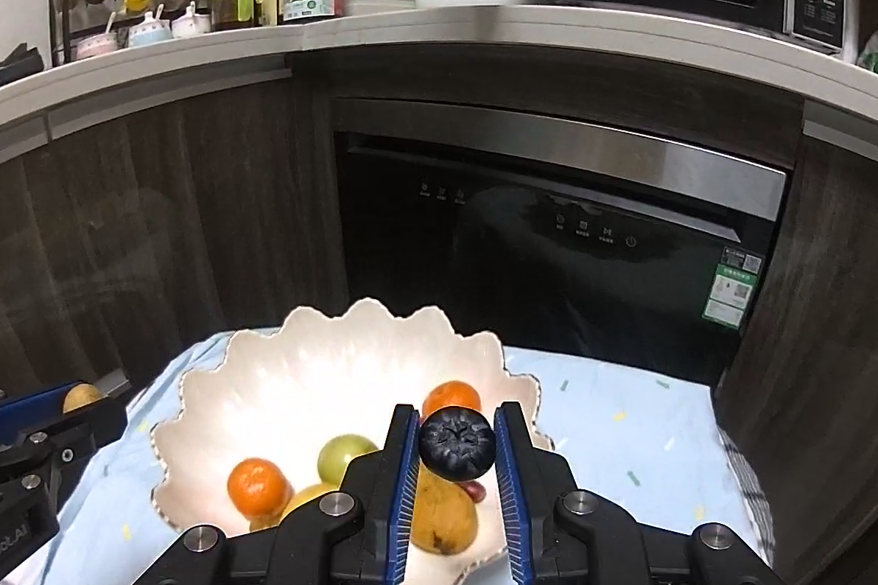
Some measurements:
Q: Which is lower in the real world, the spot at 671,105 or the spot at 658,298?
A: spot at 658,298
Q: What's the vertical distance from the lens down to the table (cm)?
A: 29.4
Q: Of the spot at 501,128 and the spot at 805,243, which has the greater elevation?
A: spot at 501,128
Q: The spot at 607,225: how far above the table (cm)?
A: 10.8
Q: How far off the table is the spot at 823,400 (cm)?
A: 0.0
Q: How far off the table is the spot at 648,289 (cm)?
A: 5.0
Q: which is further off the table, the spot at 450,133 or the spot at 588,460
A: spot at 450,133
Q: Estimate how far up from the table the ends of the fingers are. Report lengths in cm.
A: 19.2
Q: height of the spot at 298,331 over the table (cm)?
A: 5.0
